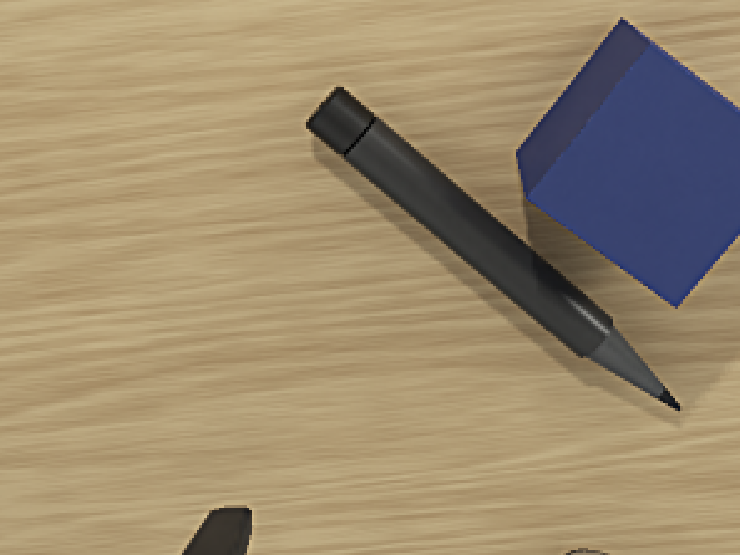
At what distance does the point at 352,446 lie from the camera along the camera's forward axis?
14.97 inches

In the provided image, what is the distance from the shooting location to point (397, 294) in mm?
362

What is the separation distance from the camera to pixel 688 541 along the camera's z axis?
0.384 meters

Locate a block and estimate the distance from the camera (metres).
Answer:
(651, 165), 0.293 metres

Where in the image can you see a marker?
[479, 237]

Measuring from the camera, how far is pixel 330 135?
1.086 feet

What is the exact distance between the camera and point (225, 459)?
1.261ft

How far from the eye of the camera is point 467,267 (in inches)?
14.08

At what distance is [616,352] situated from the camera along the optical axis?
350mm
